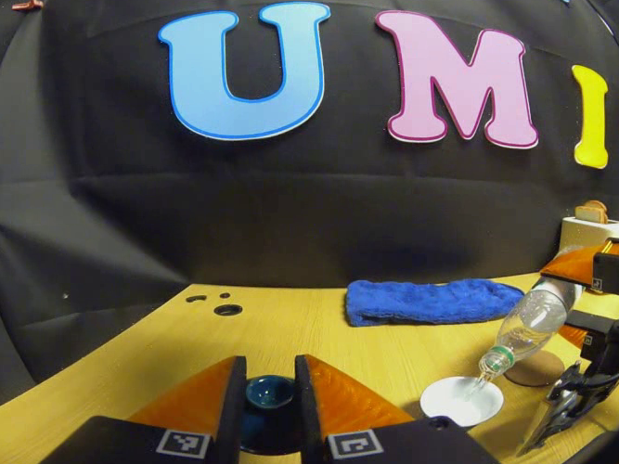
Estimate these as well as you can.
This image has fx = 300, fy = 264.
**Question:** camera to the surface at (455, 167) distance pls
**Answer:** 49.8 centimetres

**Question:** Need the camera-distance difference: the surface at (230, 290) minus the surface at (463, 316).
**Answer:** 20.1 centimetres

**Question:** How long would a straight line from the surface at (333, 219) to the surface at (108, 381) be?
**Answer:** 47.8 centimetres

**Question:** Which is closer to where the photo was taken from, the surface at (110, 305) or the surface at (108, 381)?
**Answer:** the surface at (108, 381)

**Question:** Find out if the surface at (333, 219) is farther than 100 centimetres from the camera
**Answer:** no

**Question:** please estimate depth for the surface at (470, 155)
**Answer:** 48.6 centimetres

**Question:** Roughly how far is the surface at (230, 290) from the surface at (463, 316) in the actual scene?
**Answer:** 48.6 centimetres

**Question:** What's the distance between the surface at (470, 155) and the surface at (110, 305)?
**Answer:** 86.9 centimetres

